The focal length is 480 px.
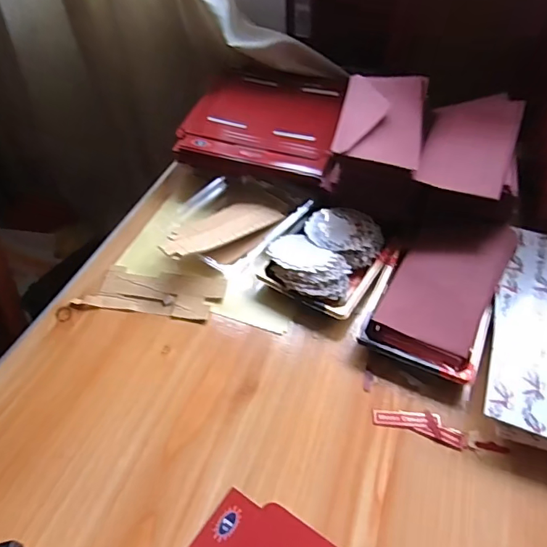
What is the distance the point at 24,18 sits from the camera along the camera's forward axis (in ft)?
2.930

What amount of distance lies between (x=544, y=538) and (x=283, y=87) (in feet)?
2.132

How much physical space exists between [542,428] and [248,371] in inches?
10.09

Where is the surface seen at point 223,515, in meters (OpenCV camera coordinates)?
(-0.041, 0.194, 0.381)

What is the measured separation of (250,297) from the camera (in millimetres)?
539

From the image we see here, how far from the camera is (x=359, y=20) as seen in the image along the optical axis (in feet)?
2.873

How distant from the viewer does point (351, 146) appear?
56.4 centimetres

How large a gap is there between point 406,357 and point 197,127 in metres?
0.417

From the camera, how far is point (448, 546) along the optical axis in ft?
1.235

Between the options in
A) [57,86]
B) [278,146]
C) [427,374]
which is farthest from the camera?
[57,86]

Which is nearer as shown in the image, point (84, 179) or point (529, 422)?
point (529, 422)

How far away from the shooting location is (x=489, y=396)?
433 millimetres

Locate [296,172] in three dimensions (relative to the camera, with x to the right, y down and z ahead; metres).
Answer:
(0.027, -0.128, 0.628)

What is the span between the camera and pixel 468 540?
37.9cm

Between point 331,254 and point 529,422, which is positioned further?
point 331,254

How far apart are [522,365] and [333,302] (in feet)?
0.601

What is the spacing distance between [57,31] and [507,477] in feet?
3.355

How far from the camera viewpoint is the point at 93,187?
3.821ft

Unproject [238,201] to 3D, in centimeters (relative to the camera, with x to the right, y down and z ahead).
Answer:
(-4.7, -9.4, 63.8)

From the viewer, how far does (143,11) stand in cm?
78.4

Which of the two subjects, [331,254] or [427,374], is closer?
[427,374]

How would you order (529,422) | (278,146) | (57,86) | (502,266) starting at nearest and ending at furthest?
(529,422), (502,266), (278,146), (57,86)

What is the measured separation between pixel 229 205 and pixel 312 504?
378mm
